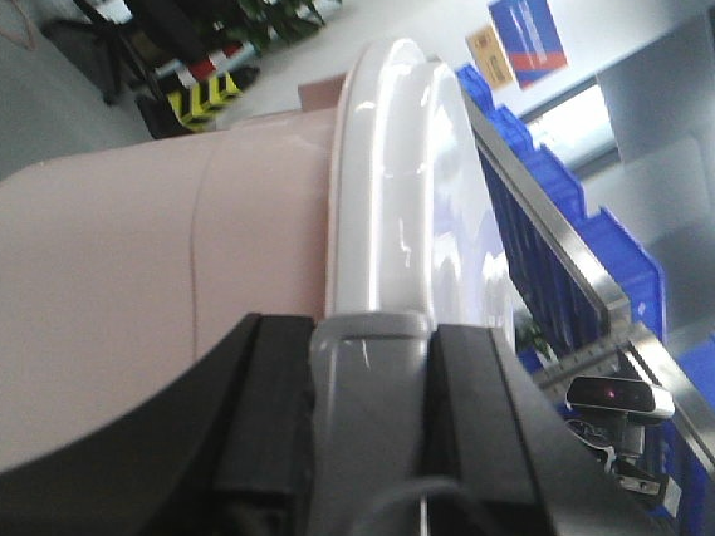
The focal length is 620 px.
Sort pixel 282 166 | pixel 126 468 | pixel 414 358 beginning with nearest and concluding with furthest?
pixel 126 468 → pixel 414 358 → pixel 282 166

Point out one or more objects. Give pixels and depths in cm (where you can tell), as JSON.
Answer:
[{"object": "metal rail", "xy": [574, 255]}, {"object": "grey handle", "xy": [371, 399], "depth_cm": 10.3}]

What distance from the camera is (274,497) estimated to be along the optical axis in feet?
0.249

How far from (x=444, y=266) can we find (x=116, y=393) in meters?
0.089

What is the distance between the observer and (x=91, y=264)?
154 millimetres

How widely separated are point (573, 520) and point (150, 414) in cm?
5.3

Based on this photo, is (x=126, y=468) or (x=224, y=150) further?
(x=224, y=150)

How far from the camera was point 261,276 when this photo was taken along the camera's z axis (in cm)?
14.0

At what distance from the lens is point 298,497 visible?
0.082 m

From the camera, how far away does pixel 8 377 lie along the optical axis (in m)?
0.159

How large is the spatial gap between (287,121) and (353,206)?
62mm

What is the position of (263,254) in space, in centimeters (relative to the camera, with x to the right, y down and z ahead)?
(-2.1, -0.3, 14.1)

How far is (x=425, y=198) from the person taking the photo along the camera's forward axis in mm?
133

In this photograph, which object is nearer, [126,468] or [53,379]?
[126,468]

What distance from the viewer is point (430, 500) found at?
0.088 metres

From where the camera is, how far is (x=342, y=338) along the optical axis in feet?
0.361

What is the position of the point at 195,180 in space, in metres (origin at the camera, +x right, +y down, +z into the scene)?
(-0.042, -0.023, 0.160)
